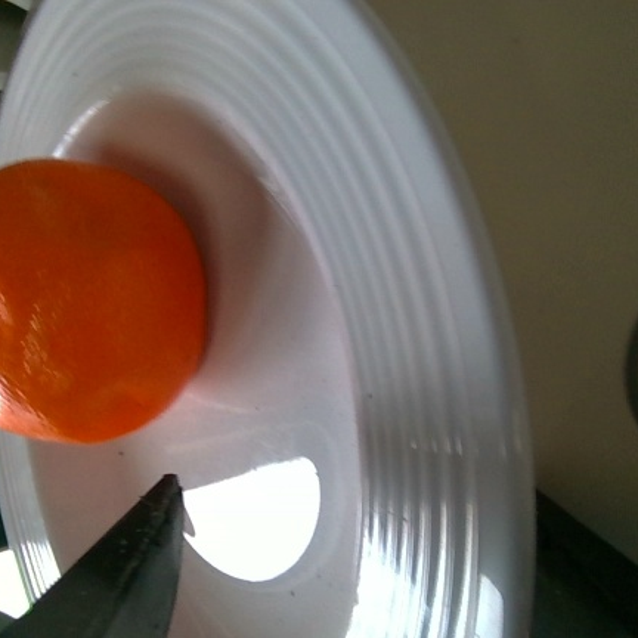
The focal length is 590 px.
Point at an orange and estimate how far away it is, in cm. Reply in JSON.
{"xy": [70, 281], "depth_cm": 12.5}
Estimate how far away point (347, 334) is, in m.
0.088
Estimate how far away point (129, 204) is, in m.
0.136
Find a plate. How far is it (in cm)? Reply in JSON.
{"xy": [344, 436], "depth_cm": 12.4}
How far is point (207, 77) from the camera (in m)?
0.109
